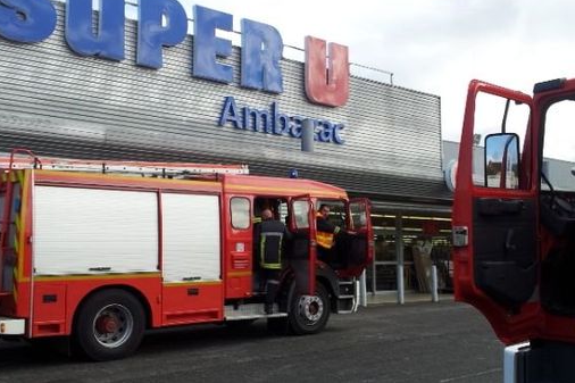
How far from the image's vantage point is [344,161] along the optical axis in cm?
1686

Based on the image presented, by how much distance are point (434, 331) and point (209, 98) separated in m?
6.99

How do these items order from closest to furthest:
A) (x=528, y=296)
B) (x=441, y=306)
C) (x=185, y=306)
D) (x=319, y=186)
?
(x=528, y=296) → (x=185, y=306) → (x=319, y=186) → (x=441, y=306)

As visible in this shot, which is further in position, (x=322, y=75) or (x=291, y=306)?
(x=322, y=75)

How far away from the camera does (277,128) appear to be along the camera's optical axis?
1701cm

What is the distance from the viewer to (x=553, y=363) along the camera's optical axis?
4469mm

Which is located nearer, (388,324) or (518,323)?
(518,323)

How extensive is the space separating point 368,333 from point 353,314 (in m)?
3.36

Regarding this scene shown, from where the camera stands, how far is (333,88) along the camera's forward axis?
60.4 feet

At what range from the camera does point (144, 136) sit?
46.7 feet

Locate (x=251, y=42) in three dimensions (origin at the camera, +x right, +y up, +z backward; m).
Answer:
(-0.82, 3.40, -16.52)

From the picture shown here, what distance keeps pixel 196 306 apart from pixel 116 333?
4.25ft

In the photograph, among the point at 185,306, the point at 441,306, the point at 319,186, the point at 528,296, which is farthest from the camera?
the point at 441,306

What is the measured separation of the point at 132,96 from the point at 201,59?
1892mm

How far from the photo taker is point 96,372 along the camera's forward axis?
29.0 feet

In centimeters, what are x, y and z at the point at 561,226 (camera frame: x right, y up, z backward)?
(172, -22, -453)

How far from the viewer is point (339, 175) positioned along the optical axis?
16.6m

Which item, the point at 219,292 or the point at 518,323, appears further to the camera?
the point at 219,292

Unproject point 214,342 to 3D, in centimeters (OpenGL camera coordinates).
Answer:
(-114, -236, -1140)

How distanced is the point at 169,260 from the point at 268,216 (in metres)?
2.02

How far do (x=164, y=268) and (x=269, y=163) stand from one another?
5.48 metres

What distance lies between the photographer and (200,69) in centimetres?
1559

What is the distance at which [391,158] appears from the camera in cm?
1996
